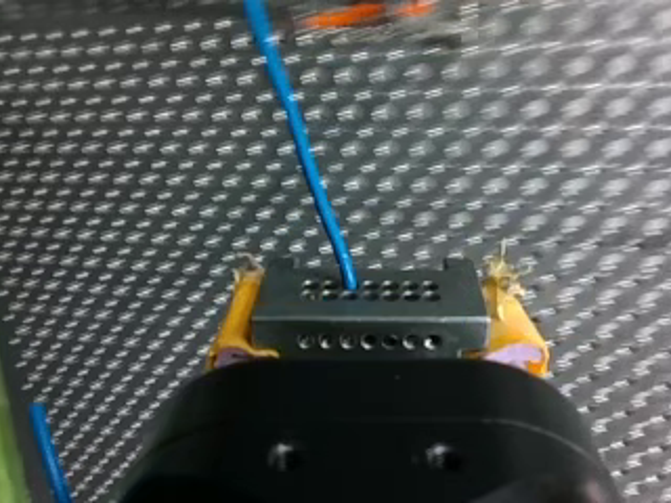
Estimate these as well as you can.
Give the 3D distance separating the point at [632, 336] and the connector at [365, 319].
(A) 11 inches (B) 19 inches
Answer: A
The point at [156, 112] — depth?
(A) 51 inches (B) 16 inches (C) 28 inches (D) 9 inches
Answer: B
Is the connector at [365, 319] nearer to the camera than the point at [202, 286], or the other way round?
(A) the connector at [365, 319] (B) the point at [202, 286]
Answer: A
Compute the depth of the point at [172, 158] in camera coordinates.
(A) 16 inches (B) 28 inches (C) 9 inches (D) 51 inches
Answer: A
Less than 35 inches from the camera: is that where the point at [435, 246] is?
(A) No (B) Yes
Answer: B
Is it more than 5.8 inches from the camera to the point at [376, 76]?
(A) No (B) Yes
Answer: B
